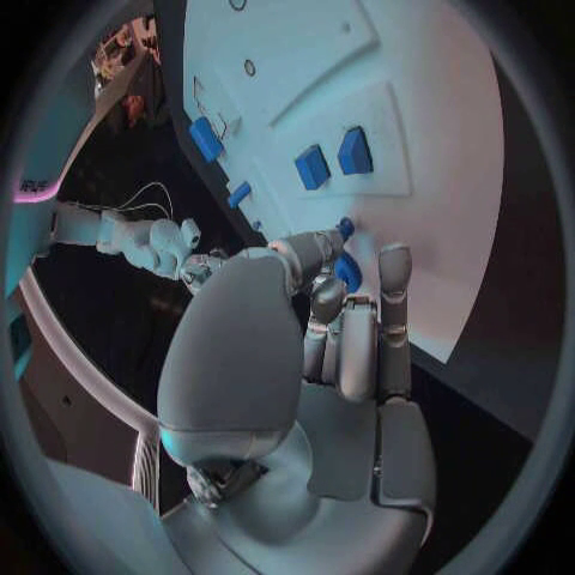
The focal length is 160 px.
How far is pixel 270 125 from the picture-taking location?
11.9 centimetres

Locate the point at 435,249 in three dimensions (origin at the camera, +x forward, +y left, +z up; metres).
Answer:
(0.084, -0.099, 0.021)

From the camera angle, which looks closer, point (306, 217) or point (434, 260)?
point (434, 260)

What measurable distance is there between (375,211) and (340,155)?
0.051m

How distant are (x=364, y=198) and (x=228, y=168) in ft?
0.880

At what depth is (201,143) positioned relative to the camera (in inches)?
7.73

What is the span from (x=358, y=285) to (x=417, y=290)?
6.5 centimetres

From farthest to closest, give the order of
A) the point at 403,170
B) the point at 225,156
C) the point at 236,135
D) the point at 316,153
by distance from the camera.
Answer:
1. the point at 225,156
2. the point at 236,135
3. the point at 316,153
4. the point at 403,170

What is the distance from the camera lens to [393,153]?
0.066 meters

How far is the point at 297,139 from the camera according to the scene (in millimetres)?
111

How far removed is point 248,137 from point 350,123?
0.136m

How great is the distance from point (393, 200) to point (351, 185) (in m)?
0.030

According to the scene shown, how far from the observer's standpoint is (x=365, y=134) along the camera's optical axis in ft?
0.229

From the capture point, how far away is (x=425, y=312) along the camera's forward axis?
0.125 m

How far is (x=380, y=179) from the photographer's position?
0.082 m

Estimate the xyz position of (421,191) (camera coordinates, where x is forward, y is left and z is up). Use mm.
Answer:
(70, -76, 45)

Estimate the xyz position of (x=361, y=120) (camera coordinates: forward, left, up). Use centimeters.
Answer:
(6.6, -3.9, 7.3)

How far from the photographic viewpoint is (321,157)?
10.2 centimetres

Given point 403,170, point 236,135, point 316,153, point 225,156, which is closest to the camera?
point 403,170

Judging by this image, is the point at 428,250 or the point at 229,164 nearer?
the point at 428,250

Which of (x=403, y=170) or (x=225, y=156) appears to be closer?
(x=403, y=170)

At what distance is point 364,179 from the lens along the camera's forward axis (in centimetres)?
9.1
